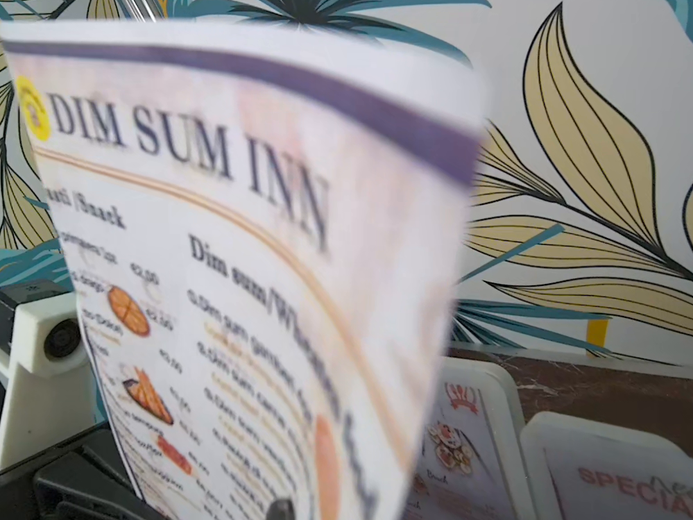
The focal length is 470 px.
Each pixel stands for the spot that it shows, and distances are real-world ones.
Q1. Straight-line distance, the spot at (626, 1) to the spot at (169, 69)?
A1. They're about 42.9 centimeters apart.

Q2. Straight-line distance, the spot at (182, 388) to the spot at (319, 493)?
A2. They're about 6.7 centimeters apart.

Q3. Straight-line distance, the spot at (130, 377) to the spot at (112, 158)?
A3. They're about 7.5 centimeters apart.

